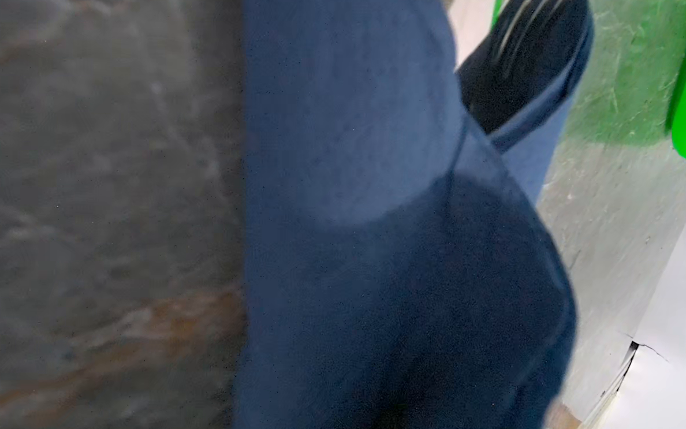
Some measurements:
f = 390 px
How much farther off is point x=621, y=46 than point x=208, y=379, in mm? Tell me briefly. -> About 54 mm further away.
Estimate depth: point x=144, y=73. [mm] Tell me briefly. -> 51 mm, roughly.
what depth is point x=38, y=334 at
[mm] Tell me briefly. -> Estimated at 55 mm.
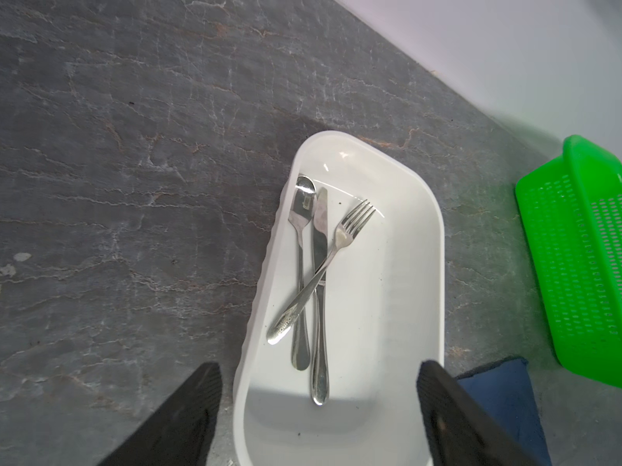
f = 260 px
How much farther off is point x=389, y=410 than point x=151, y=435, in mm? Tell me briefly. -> About 180 mm further away.
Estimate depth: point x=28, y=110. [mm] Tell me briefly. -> 189 mm, roughly.
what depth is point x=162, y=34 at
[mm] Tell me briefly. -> Estimated at 245 mm.
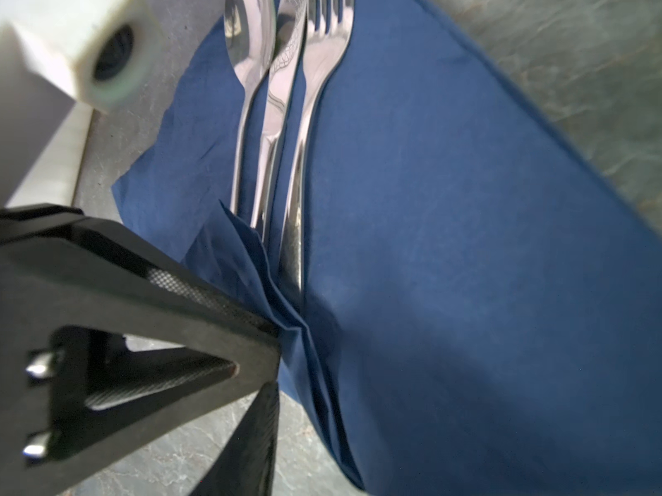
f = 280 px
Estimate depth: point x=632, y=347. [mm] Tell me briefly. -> 68 mm, roughly.
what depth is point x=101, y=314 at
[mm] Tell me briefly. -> Estimated at 71 mm.
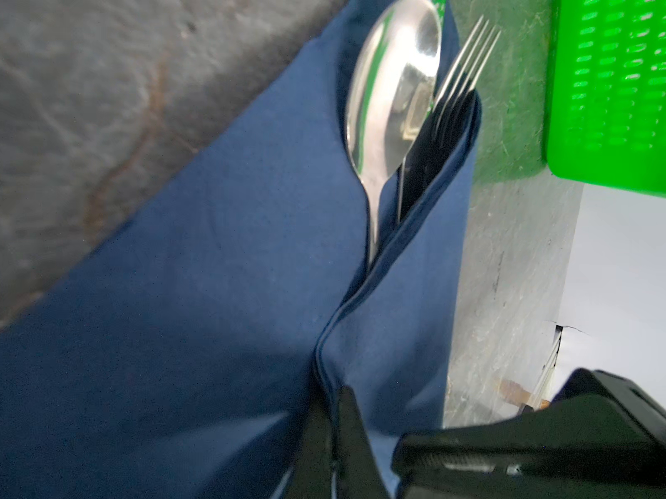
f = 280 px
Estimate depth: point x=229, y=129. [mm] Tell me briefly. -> 59 mm, roughly.
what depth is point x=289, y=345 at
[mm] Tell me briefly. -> Estimated at 80 mm.
